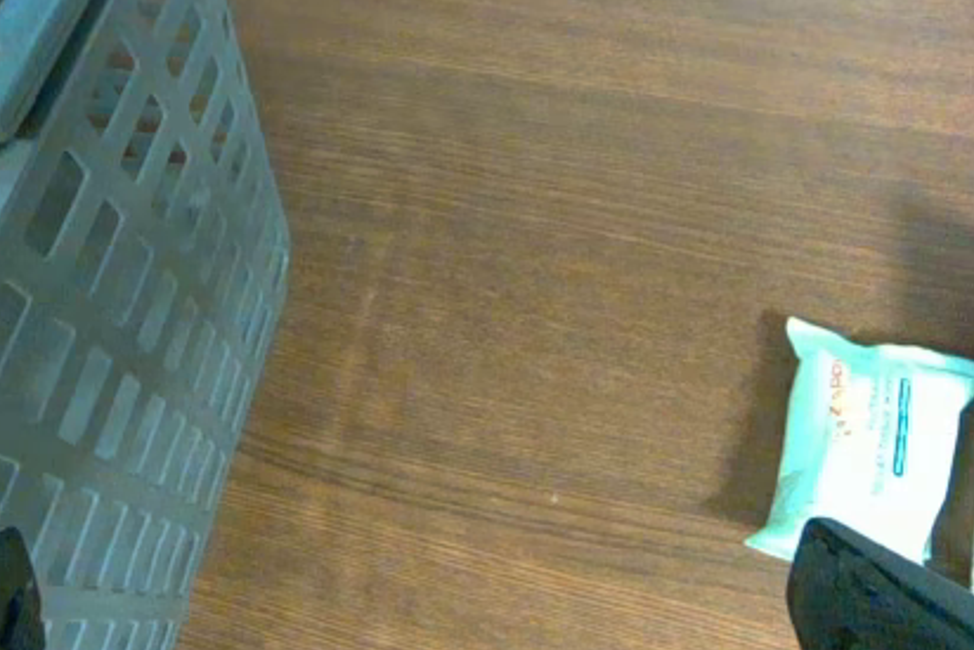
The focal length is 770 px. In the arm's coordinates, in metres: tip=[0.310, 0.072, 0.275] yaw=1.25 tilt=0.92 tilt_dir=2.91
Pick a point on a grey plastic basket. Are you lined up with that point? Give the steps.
Grey plastic basket: pixel (29, 407)
Going straight down, the gripper lands at: (490, 645)
Gap right in the image ≈ -0.107 m
Gap up in the image ≈ 0.048 m
Image right, in the arm's axes = (cos(yaw), sin(yaw)) = (cos(1.25), sin(1.25)) = (0.315, 0.949)
Image up, in the arm's axes = (-sin(yaw), cos(yaw)) = (-0.949, 0.315)
Move = gap right × image right + gap up × image up = -0.107 × (0.315, 0.949) + 0.048 × (-0.949, 0.315) = (-0.079, -0.086) m
New position = tip + move = (0.310, 0.072) + (-0.079, -0.086) = (0.231, -0.014) m
Length of the move = √((-0.079)² + (-0.086)²) = 0.117 m
Lined up (within 0.02 m)? 0.117 ≥ 0.02, so no
